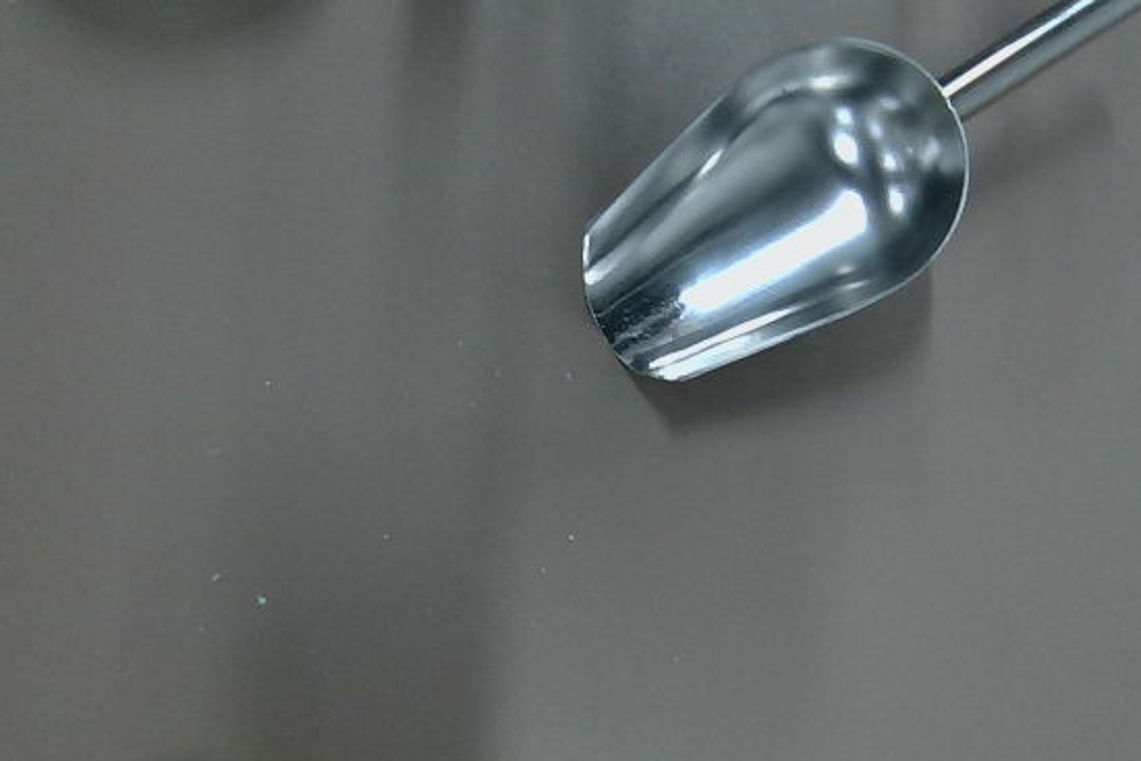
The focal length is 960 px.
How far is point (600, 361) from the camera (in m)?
0.377
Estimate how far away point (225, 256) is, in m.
0.375
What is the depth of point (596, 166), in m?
0.384
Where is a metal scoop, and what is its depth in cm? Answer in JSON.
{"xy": [781, 206], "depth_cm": 35.6}
